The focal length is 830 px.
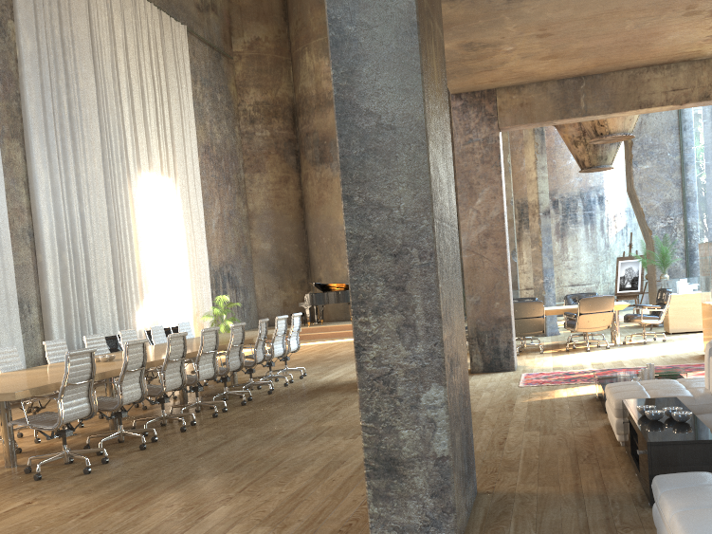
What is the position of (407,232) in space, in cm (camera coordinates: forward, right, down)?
(408, 25, -16)

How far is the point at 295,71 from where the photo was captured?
90.4 ft

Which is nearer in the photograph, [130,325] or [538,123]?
[538,123]

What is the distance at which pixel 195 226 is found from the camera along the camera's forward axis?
2224cm

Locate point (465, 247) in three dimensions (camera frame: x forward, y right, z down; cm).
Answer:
(1168, 151, -27)

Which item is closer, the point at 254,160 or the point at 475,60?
the point at 475,60

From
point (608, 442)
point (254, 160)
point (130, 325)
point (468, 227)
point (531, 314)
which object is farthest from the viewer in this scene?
point (254, 160)

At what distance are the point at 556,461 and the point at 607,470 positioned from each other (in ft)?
1.51

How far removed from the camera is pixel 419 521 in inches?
159

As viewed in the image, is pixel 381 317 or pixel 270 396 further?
pixel 270 396

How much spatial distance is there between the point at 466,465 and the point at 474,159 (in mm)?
7544

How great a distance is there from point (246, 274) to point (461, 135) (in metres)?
15.4

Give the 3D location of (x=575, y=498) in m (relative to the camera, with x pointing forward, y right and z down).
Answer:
(4.78, 1.28, 1.35)

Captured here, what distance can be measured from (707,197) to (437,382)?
42695 mm

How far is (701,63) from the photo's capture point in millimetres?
11038

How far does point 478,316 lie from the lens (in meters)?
11.6

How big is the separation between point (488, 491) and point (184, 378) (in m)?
4.68

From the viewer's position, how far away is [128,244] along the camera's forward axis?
727 inches

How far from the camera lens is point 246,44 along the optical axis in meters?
27.1

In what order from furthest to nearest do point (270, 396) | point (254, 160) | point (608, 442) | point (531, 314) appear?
point (254, 160) > point (531, 314) > point (270, 396) > point (608, 442)

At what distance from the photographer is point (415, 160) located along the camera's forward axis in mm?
4068

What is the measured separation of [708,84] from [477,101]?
292 centimetres

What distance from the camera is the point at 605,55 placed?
10.4m
